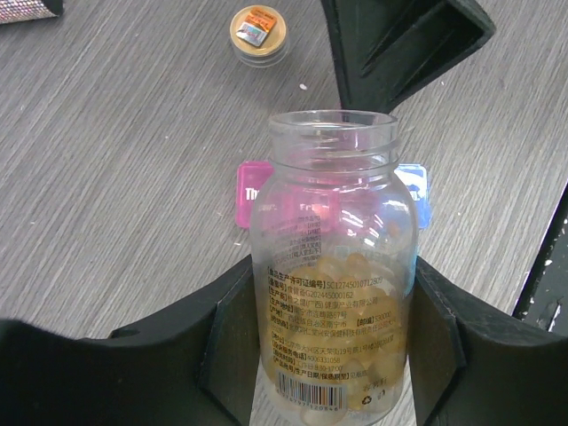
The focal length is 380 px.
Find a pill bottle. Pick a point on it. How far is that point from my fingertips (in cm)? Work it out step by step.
Where the fingertips would meet: pixel (331, 261), depth: about 14.9 cm
Pill bottle: pixel (333, 213), depth: about 9.3 cm
Ahead = object depth - fingertip depth = 9.3 - 14.9 = -5.6 cm
Right of the fingertips: about 0.2 cm
Down from the fingertips: about -1.8 cm
Straight-line distance = sqrt(ahead^2 + right^2 + down^2) = sqrt((-5.6)^2 + 0.2^2 + (-1.8)^2) = 5.9 cm
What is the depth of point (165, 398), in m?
0.061
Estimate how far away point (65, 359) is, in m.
0.043
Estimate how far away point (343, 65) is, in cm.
16.2
